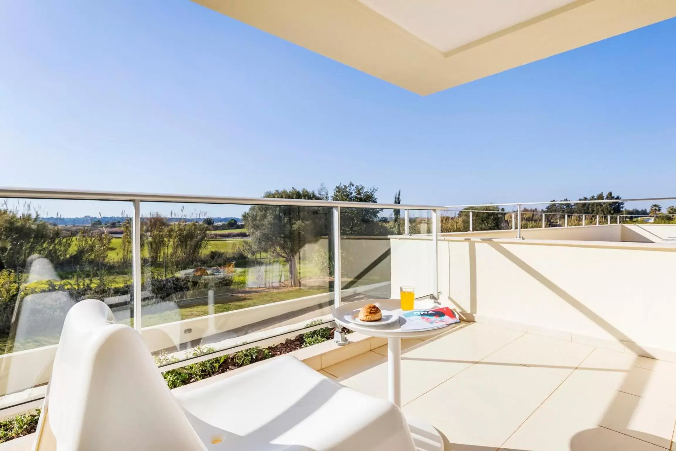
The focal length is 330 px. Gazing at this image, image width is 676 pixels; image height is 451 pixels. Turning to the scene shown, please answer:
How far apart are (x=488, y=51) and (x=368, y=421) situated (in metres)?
2.45

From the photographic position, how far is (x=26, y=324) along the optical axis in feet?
4.44

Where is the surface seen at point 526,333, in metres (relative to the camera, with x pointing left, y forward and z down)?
(-1.75, 3.10, 1.00)

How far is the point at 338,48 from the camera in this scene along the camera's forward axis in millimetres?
2168

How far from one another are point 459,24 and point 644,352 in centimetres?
279

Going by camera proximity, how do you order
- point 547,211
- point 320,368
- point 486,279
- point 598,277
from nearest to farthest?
point 320,368 < point 598,277 < point 486,279 < point 547,211

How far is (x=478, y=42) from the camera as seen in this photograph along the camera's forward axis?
7.30ft

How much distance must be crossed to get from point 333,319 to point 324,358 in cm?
33

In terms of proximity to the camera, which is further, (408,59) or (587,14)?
(408,59)

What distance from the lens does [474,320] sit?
11.4 feet

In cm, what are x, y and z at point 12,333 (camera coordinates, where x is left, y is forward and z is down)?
(130, 133, 43)

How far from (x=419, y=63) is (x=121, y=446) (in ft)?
8.67

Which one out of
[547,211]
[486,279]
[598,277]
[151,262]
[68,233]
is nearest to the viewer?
[68,233]

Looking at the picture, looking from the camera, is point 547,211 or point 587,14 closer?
point 587,14

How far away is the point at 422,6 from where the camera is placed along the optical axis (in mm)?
1867

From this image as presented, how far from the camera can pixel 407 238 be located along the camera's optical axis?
3.49 metres

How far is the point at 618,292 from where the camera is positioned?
2703 millimetres

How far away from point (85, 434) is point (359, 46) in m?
2.29

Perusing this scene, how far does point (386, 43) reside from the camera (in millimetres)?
2146

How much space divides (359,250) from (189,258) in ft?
4.66

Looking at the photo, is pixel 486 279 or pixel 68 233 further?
pixel 486 279

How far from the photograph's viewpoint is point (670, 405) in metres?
1.88

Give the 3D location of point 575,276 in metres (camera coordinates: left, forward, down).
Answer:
(-2.09, 2.93, 0.45)
